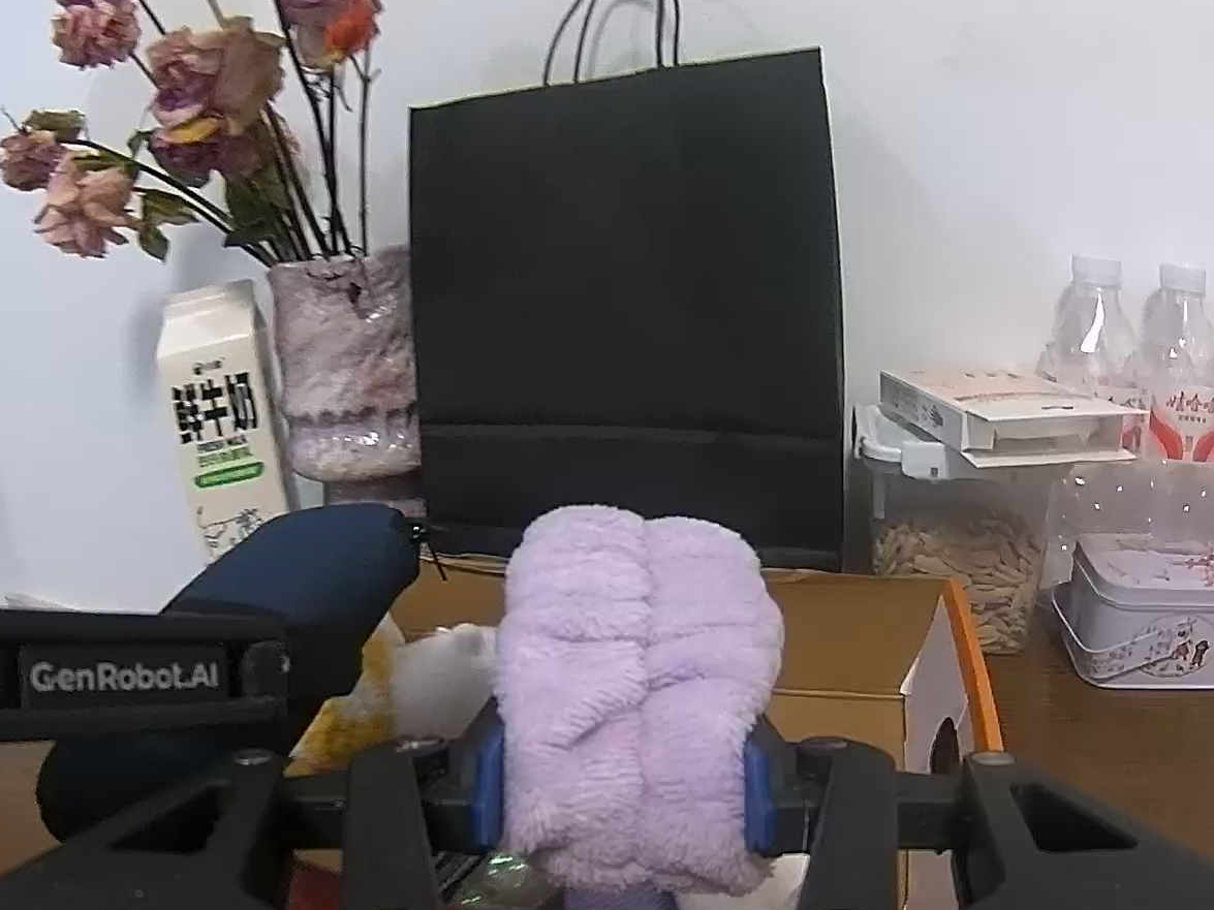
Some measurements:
**Question:** Could you tell me the width of the fluffy purple cloth at (640,632)? Measure in centimeters.
**Answer:** 4.3 cm

**Question:** Given the white bottle cap at (1174,274) and the fluffy purple cloth at (640,632), return the one closer to the camera.
**Answer:** the fluffy purple cloth

